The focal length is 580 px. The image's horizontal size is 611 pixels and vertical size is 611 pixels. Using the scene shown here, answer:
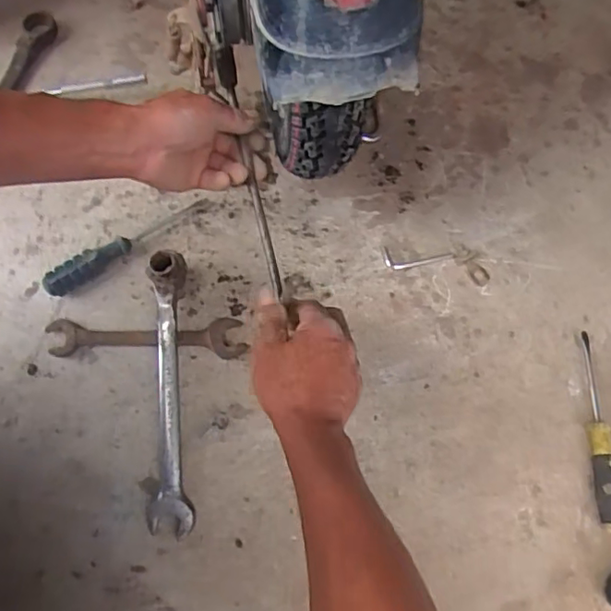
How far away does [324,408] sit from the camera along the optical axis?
0.415 m

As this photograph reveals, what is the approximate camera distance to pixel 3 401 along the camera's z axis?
585 millimetres

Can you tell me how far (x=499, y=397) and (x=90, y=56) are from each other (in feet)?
2.095

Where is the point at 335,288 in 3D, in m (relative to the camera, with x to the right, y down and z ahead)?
(0.033, -0.019, 0.637)

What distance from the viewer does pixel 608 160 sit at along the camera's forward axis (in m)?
0.726

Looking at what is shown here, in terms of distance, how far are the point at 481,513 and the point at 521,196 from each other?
0.367m

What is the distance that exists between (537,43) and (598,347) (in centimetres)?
43.2

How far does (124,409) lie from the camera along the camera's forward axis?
0.588 m

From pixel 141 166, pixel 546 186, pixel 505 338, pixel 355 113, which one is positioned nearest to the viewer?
pixel 355 113

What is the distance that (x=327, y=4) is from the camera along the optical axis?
32.2cm

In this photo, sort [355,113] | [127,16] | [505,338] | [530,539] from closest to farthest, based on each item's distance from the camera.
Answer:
[355,113] → [530,539] → [505,338] → [127,16]

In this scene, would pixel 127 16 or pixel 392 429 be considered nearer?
pixel 392 429

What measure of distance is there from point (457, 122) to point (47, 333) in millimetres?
547

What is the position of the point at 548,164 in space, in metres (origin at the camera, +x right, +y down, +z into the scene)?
(0.298, -0.172, 0.715)

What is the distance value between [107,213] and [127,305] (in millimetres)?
113

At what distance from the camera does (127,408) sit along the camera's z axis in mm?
589

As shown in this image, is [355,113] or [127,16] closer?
[355,113]

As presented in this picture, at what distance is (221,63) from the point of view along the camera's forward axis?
58.2cm

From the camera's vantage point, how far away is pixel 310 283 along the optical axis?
640 mm

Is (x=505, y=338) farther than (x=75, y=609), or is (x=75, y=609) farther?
(x=505, y=338)

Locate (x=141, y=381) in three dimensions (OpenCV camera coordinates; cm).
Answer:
(-16.7, 7.8, 59.4)

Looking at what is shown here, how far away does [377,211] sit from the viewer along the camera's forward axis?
674 mm

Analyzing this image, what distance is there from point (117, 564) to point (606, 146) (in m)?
0.738
